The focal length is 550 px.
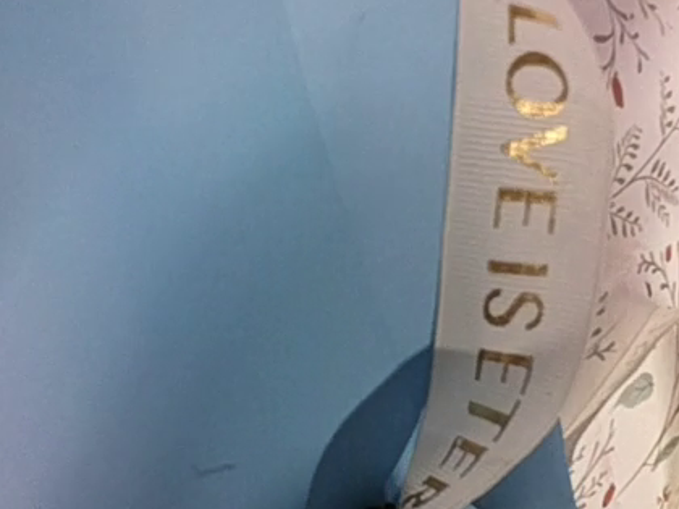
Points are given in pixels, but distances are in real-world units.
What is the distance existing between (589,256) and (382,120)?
0.038 meters

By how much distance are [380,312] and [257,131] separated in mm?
34

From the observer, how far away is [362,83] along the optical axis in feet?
0.269

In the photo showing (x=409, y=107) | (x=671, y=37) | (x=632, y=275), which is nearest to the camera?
(x=409, y=107)

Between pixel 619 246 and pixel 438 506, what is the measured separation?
0.107m

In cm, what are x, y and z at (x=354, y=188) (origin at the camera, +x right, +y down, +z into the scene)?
(0.2, -1.0, 8.4)

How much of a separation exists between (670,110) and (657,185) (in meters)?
0.036

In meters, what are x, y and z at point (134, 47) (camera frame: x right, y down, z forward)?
(-0.027, -0.027, 0.066)

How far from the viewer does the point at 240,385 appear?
2.83 inches

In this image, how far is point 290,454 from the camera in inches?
3.02

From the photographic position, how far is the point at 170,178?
0.067 metres

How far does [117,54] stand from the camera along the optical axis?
0.064m

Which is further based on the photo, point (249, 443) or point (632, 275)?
point (632, 275)

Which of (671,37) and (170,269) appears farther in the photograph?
(671,37)

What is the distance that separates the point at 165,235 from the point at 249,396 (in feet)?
0.080

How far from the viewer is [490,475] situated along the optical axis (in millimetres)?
82

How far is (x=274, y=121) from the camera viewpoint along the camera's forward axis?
77 mm

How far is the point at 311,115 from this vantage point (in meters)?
0.081

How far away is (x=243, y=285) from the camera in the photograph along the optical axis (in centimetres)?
7.3

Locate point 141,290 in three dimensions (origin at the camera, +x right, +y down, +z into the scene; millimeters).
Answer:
(-24, 4, 64)

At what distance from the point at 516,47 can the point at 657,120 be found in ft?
0.431

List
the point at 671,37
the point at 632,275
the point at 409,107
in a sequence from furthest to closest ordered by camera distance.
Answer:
1. the point at 671,37
2. the point at 632,275
3. the point at 409,107

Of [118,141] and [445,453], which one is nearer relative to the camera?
[118,141]
